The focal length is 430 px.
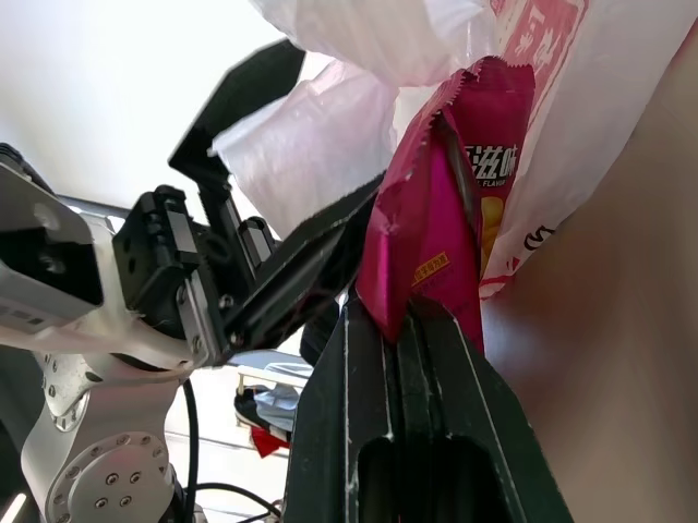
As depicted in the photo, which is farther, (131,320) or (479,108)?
(131,320)

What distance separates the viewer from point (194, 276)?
0.475 ft

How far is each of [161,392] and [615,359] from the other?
8.06 inches

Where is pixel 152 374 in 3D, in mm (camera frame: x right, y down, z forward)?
(-94, 55, 206)

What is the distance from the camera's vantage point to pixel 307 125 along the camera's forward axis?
0.14 m

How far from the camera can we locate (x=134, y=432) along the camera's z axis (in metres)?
0.22

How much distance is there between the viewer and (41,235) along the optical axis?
0.13m

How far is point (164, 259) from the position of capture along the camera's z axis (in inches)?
5.52

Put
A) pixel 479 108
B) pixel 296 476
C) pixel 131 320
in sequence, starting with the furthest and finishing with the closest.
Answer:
pixel 131 320 → pixel 479 108 → pixel 296 476

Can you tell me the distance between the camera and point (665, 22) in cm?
11.5

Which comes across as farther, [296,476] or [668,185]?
[668,185]

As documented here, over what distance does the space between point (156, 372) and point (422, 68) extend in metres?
0.18

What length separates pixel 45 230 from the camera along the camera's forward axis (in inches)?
5.17

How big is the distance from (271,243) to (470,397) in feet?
0.40

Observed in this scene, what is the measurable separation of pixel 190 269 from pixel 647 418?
5.20 inches

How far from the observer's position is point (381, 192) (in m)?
0.07

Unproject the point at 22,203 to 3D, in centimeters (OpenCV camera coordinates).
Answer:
(-9.5, -1.7, 12.4)

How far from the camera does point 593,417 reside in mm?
105

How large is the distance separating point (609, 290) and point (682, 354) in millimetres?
28

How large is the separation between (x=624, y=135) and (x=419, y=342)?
0.10 meters

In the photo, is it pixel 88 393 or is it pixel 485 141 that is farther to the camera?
pixel 88 393

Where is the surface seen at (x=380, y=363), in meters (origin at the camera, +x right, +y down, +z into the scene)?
(0.005, 0.016, 0.066)

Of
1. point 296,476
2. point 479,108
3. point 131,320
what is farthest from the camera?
point 131,320
